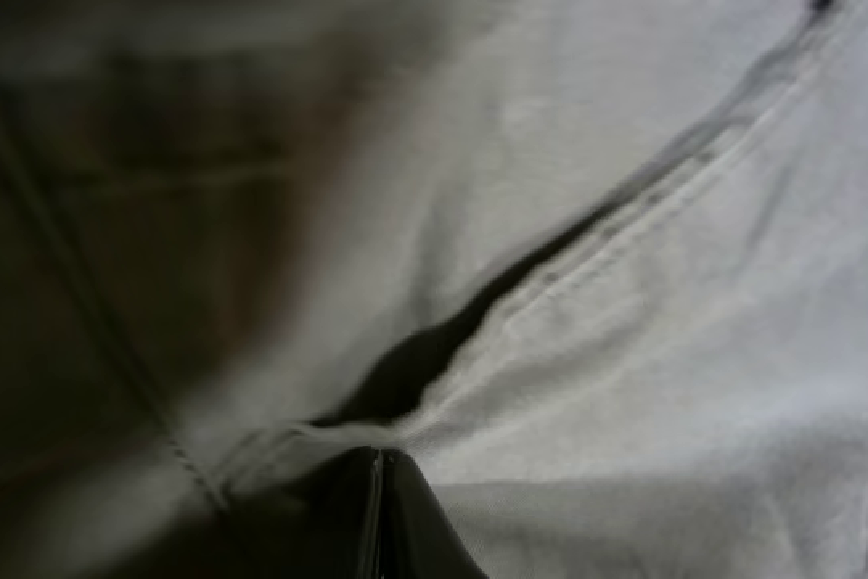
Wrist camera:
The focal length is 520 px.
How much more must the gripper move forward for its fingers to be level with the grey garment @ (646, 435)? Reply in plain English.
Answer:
Looking down the gripper's axis, the fingertips are behind the grey garment @ (646, 435) by 3.8 centimeters.
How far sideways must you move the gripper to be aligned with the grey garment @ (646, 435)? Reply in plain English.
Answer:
To be in line with the grey garment @ (646, 435), the fingertips should slide 7.1 centimeters right.
